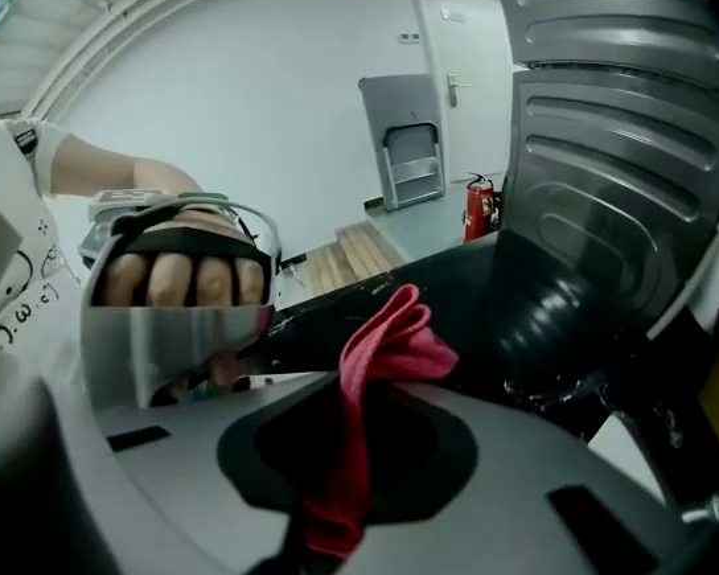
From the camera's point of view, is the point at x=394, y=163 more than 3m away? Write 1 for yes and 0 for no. 0
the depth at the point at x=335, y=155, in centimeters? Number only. 149
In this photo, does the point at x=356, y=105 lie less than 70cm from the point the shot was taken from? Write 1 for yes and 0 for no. 0
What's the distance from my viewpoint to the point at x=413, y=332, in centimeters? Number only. 11
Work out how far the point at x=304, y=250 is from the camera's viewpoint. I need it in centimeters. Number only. 195
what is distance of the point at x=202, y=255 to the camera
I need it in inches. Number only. 4
